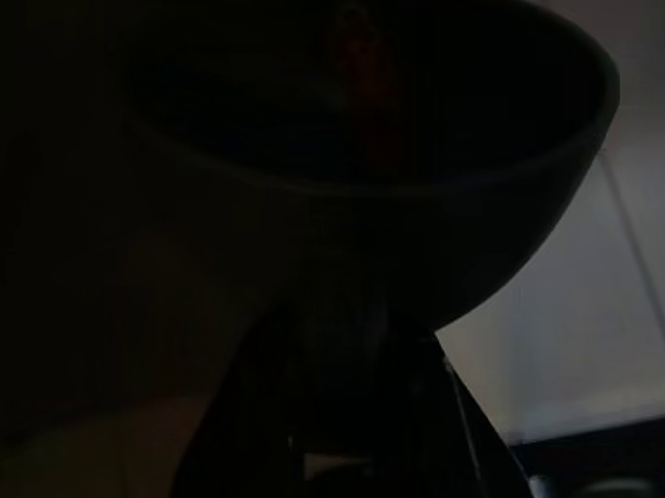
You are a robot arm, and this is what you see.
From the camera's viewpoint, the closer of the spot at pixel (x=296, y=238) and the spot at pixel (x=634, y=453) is the spot at pixel (x=296, y=238).
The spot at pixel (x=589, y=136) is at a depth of 4.2 in.
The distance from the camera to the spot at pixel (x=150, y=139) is 4.0 in.
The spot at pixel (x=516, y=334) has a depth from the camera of 26.6 in.
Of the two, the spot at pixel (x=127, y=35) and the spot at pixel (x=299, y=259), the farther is the spot at pixel (x=127, y=35).
